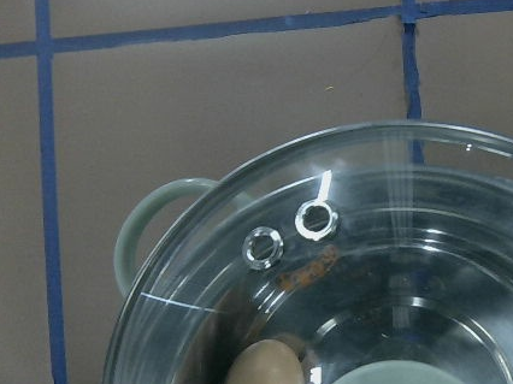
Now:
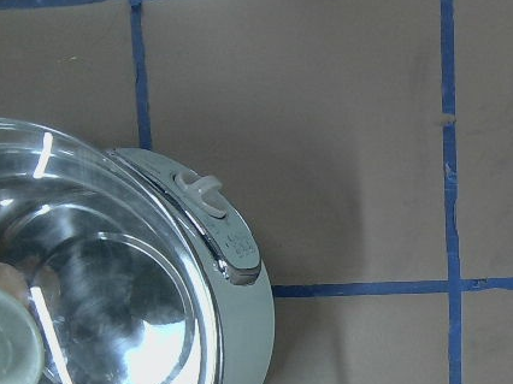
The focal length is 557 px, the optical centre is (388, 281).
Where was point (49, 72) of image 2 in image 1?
[300, 105]
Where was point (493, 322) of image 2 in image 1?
out of view
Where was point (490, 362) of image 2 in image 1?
out of view
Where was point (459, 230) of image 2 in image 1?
out of view
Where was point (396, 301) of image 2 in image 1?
out of view
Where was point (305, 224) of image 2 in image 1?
out of view
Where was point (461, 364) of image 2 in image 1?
out of view
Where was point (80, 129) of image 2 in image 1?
hidden
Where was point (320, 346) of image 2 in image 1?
out of view
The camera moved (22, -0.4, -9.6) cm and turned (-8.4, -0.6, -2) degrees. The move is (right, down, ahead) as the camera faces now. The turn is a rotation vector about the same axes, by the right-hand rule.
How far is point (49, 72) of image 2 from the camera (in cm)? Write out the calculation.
In image 1: (300, 105)
Lens distortion: small
With the camera's turn undone = (300, 105) rotated by (8.4, 0.6, 2) degrees = (309, 7)
Parallax in x = 309 - 49 = 260 px
Pixels from centre = 309 - 388 = -79 px
Depth = (focal length * move right - pixels from centre * move ahead) / parallax = (557 * 22 - (-79) * (-9.6)) / 260 = (12254 - 758.4) / 260 = 11495.6 / 260 = 44.2 cm
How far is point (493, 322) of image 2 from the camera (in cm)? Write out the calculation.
In image 1: out of view, so can't triangulate
Estimated depth: about 44.6 cm
